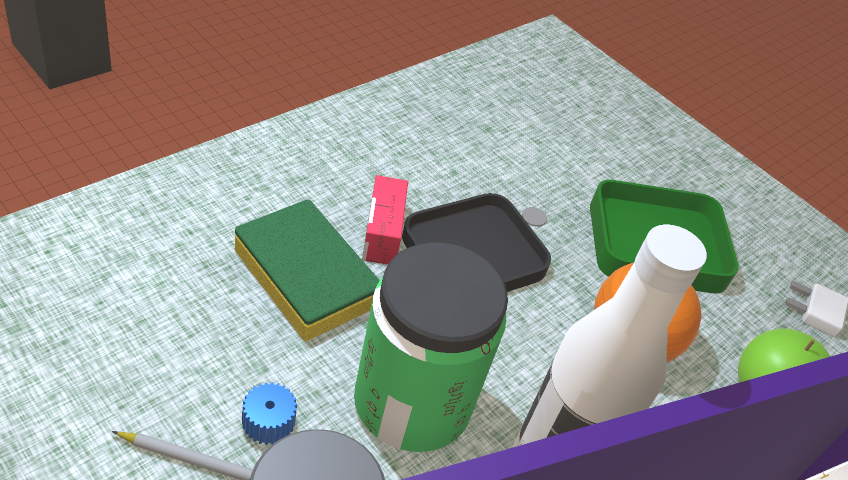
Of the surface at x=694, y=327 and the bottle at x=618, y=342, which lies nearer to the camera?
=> the bottle at x=618, y=342
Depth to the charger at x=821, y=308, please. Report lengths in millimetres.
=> 730 mm
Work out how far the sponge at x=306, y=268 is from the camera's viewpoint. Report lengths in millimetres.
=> 650 mm
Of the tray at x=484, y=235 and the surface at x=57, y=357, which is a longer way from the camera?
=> the tray at x=484, y=235
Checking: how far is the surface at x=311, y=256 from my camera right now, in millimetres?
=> 658 mm
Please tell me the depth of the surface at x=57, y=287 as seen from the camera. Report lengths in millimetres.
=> 633 mm
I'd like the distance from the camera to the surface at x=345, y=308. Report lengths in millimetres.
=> 640 mm
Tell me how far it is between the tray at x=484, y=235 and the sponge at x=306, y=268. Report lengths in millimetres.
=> 164 mm
